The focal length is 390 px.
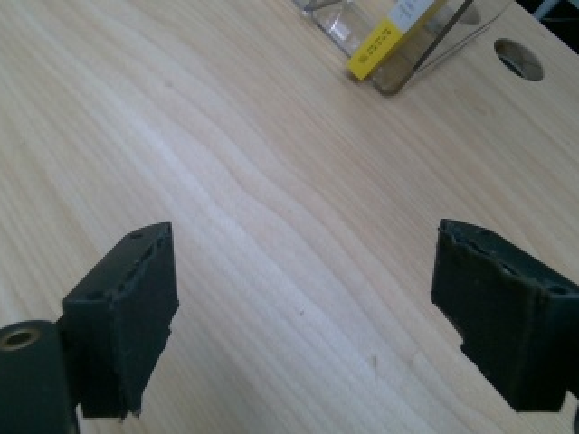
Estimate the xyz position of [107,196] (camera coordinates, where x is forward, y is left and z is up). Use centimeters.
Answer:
(16.1, 7.6, 0.9)

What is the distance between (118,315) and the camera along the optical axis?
0.211 ft

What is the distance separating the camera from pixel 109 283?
6.8 cm

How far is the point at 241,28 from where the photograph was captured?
23.9cm

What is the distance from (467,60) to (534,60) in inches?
3.36

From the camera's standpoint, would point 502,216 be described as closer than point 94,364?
No

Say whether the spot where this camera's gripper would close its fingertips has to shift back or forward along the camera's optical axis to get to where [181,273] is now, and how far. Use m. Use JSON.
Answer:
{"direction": "forward", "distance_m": 0.045}

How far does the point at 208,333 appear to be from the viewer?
15.1 cm

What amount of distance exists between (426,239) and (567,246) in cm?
10.3

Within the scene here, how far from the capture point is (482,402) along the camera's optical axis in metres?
0.178

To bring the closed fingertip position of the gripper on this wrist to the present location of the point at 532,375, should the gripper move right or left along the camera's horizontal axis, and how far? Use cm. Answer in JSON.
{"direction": "right", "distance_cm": 3.9}

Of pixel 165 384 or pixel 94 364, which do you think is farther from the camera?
pixel 165 384

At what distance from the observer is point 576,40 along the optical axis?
5.366 feet

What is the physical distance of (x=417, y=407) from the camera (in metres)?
0.166

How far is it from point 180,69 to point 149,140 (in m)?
0.050

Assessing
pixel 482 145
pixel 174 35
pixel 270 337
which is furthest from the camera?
pixel 482 145

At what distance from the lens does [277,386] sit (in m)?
0.151

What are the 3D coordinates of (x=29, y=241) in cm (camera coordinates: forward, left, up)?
(14.3, 9.8, -0.9)

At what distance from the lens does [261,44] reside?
0.779 ft

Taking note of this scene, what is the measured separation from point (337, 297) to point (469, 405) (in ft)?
0.245

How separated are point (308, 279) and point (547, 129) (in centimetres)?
24.0

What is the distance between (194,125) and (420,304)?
14.0 centimetres

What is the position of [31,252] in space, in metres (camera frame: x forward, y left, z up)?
(0.142, 0.096, -0.013)

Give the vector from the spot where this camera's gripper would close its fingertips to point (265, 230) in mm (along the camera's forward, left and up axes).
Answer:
(67, 15, 2)

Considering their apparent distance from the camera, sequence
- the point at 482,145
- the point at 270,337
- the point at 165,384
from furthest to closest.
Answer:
1. the point at 482,145
2. the point at 270,337
3. the point at 165,384

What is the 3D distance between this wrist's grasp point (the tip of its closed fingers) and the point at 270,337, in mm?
62
